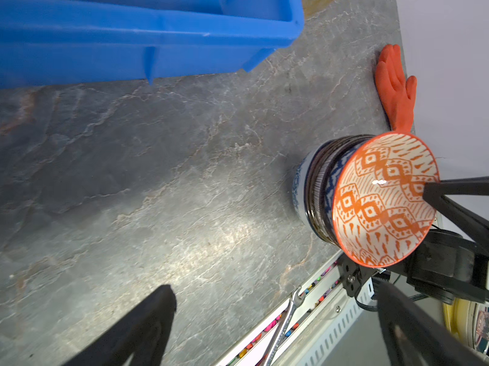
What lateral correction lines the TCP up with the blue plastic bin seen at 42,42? From here, 98mm left.
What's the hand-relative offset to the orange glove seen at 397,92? Roughly 242mm right, 50mm up and 356mm forward.
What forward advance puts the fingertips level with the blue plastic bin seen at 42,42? Roughly 45mm ahead of the tips.
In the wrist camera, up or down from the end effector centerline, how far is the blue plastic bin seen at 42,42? 97mm up in the wrist view.
